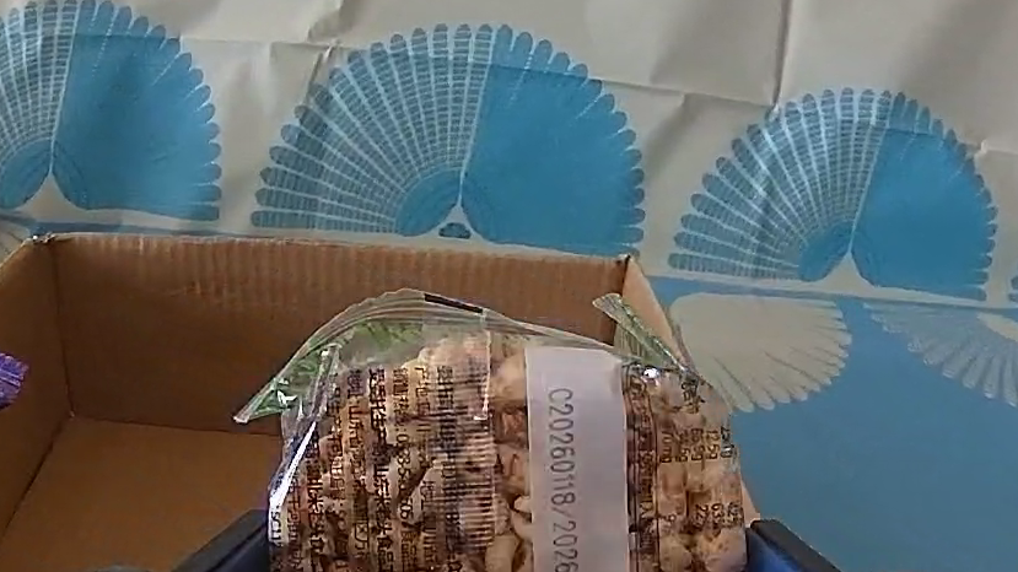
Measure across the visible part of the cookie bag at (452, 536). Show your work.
Actual span ≈ 6.5 cm
Edges: (270, 540), (742, 530)
Apparent span = √((742 − 270)² + (540 − 530)²) = 472 px
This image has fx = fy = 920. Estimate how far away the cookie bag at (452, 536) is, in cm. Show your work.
Depth = focal length × actual span ÷ apparent span = 920 × 6.5 ÷ 472 = 12.7 cm
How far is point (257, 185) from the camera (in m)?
0.61
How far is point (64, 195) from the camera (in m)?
0.59
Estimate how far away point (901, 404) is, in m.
0.55
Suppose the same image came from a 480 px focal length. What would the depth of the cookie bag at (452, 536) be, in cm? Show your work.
Depth = focal length × actual span ÷ apparent span = 480 × 6.5 ÷ 472 = 6.6 cm
